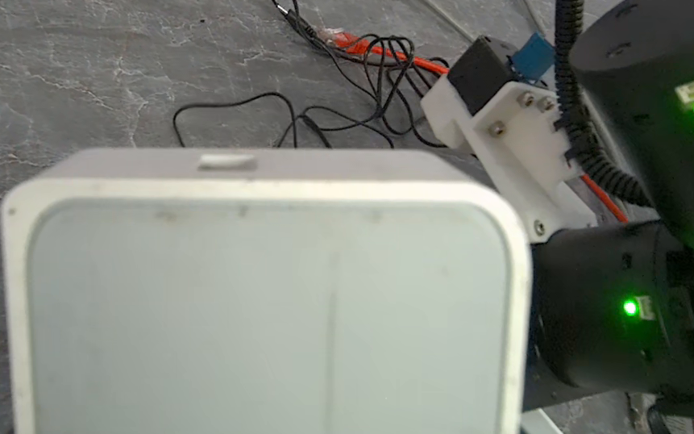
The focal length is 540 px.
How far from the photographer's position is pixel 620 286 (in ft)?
0.690

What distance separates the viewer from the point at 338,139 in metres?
0.369

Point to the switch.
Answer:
[263, 369]

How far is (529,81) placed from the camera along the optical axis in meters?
0.259

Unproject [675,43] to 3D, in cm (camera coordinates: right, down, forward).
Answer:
(7.9, -4.1, 14.7)

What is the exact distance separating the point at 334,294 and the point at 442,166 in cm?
2.4

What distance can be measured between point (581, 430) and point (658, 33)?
26.7 centimetres

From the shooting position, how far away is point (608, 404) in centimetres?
38.7

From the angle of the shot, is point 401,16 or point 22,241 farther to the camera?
point 401,16

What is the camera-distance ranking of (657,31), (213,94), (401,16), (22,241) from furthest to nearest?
1. (401,16)
2. (213,94)
3. (657,31)
4. (22,241)

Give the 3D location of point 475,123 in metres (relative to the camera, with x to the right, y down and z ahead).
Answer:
(0.057, -0.042, 0.261)

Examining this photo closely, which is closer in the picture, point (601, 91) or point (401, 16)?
point (601, 91)

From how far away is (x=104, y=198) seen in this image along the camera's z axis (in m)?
0.065

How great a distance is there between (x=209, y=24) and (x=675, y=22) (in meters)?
0.277

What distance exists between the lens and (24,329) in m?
0.067

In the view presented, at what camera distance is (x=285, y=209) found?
0.069 meters

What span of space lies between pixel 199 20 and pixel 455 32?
258mm

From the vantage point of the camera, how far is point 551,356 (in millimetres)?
229
